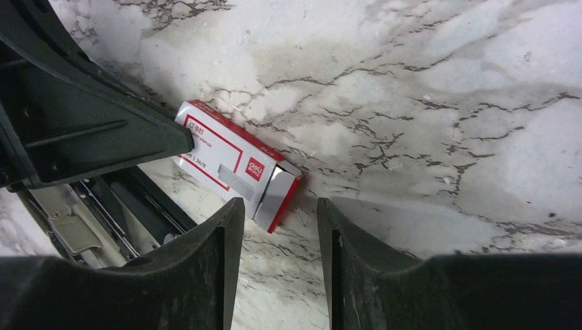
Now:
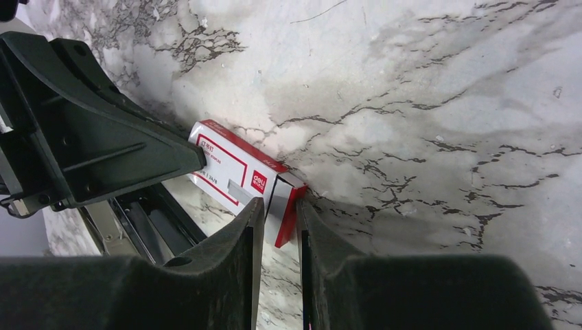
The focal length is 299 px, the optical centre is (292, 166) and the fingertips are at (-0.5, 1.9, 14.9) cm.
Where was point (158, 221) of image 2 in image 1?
[123, 193]
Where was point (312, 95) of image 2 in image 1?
[305, 57]
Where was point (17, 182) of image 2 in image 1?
out of view
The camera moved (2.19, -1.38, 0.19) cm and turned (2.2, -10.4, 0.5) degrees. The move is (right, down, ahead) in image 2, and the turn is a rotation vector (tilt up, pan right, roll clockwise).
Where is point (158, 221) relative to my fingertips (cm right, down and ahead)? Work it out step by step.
Match in image 1: (123, 193)
Lens distortion: small
With the camera's turn undone = (123, 193) rotated by (-2.2, 10.4, -0.5) degrees = (188, 203)
Disparity in x = 188 − 158 = 30 px
Pixels from centre = 188 − 292 = -104 px
Depth = (focal length × move right − pixels from centre × move ahead) / disparity = (299 × 2.19 − (-104) × 0.19) / 30 = (654.81 − (-19.76)) / 30 = 674.57 / 30 = 22.5 cm
Right of the camera = (x − centre x) × depth / focal length = (158 − 292) × 22.5 / 299 = -10.1 cm
Down from the camera = (y − centre y) × depth / focal length = (221 − 166) × 22.5 / 299 = 4.1 cm
Offset = (right, down, depth) − fingertips = (-10.1, 4.1, 22.5) − (-0.5, 1.9, 14.9) = (-9.6, 2.2, 7.6) cm
Between the fingers? no
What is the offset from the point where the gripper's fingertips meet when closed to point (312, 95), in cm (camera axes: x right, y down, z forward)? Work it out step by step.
Match in image 1: (305, 57)
Lens distortion: small
With the camera's turn undone = (305, 57) rotated by (-2.2, 10.4, -0.5) degrees = (359, 67)
Disparity in x = 359 − 312 = 47 px
Pixels from centre = 359 − 292 = 67 px
Depth = (focal length × move right − pixels from centre × move ahead) / disparity = (299 × 2.19 − 67 × 0.19) / 47 = (654.81 − 12.73) / 47 = 642.08 / 47 = 13.7 cm
Right of the camera = (x − centre x) × depth / focal length = (312 − 292) × 13.7 / 299 = 0.9 cm
Down from the camera = (y − centre y) × depth / focal length = (95 − 166) × 13.7 / 299 = -3.3 cm
Offset = (right, down, depth) − fingertips = (0.9, -3.3, 13.7) − (-0.5, 1.9, 14.9) = (1.4, -5.2, -1.2) cm
Between the fingers? no
